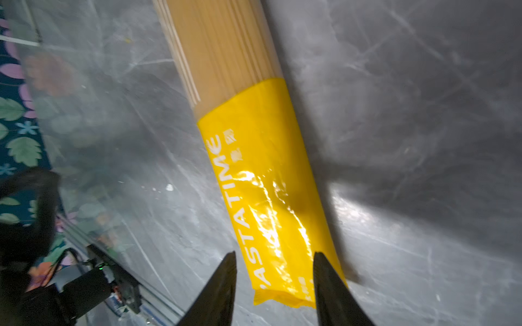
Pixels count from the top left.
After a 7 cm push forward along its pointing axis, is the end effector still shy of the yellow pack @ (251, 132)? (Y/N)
N

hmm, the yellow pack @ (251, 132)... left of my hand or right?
Left

